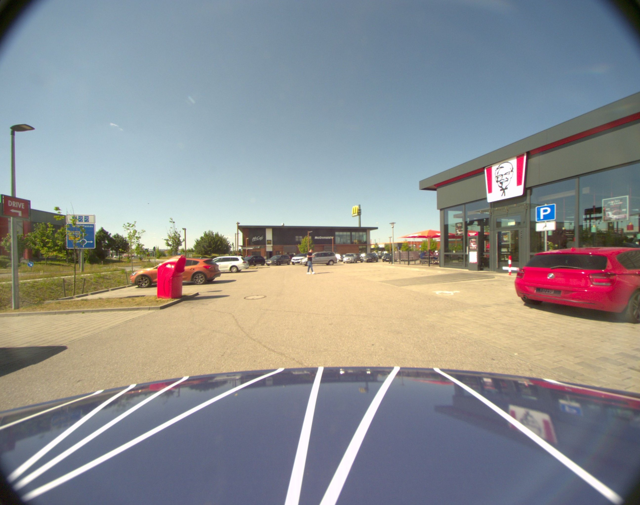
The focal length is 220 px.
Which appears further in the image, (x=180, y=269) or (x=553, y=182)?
(x=553, y=182)

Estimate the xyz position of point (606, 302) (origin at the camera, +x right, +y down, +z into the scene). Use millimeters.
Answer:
(5171, 866, 4074)

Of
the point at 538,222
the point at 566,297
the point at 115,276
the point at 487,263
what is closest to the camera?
the point at 566,297

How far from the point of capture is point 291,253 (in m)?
64.2

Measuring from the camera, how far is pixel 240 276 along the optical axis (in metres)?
17.2

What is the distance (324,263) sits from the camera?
1093 inches

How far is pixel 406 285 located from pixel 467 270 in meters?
6.39

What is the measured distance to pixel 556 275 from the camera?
4688 millimetres

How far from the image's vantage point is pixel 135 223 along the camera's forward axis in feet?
62.1

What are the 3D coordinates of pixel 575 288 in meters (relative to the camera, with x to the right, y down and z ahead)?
(4.96, 0.66, 4.39)

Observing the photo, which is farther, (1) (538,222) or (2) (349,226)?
(2) (349,226)

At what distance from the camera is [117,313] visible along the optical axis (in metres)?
6.62

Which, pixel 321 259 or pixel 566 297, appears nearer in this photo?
pixel 566 297

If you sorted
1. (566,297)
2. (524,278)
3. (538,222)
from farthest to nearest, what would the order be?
(538,222) → (524,278) → (566,297)

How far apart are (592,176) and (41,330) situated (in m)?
18.0

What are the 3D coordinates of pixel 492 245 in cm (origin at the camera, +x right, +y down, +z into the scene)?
(931, -53, 1221)

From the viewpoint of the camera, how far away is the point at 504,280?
9918 mm

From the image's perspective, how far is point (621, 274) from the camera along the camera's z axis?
13.9 ft

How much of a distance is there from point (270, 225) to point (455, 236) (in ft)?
194

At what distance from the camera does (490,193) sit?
472 inches

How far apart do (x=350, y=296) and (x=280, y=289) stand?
3.49 meters

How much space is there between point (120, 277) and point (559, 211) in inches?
1232

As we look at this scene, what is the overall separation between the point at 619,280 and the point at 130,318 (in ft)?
36.6
